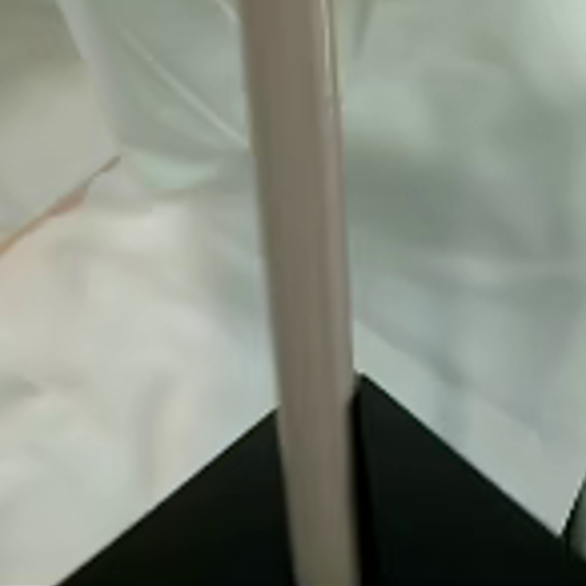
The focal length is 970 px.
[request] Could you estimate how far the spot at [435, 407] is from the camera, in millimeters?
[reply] That's 265 mm.
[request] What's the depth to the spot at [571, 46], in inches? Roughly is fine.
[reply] Somewhere near 12 in.
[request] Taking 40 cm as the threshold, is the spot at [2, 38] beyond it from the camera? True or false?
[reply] false
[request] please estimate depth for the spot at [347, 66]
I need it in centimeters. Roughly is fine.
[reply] 29 cm.
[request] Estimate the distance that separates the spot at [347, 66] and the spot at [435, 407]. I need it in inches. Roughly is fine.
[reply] 4 in
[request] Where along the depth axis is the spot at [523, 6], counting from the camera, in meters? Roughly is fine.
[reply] The spot at [523, 6] sits about 0.30 m away.
